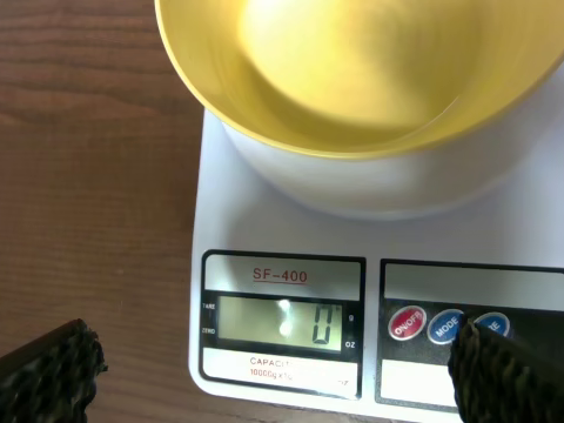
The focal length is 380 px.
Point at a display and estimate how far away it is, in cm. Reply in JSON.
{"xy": [282, 322], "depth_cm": 15.6}
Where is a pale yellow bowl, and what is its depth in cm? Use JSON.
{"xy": [340, 78], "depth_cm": 14.2}
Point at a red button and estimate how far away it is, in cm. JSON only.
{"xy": [408, 319], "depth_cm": 14.6}
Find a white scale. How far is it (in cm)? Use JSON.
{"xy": [303, 272], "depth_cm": 15.5}
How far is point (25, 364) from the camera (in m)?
0.072
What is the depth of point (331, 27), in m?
0.141
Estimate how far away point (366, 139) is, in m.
0.135
